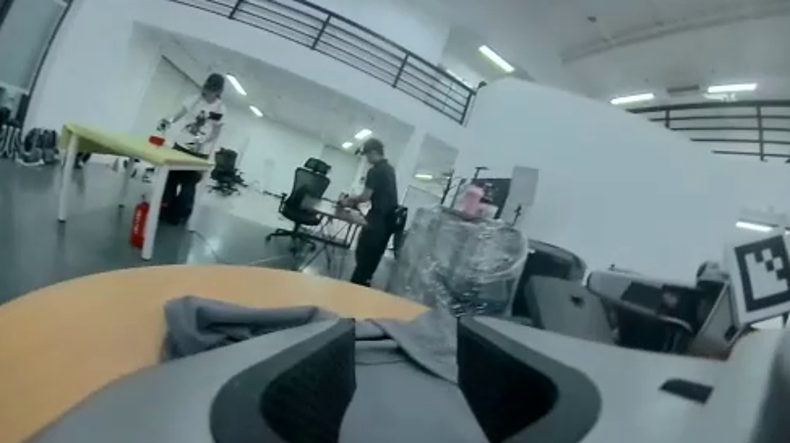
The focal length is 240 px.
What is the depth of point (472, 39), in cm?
518.0
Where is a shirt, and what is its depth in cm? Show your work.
Pixel: (382, 179)
Edge pixels: (378, 163), (384, 218)
Span in pixels = sqrt((384 - 378)^2 + (218 - 163)^2) = 55 px
Physical span ≈ 52.8 cm
Depth = focal length * physical span / span in pixels = 240 * 52.8 / 55 = 230.4 cm
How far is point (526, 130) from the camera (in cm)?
308.5
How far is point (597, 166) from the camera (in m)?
2.049
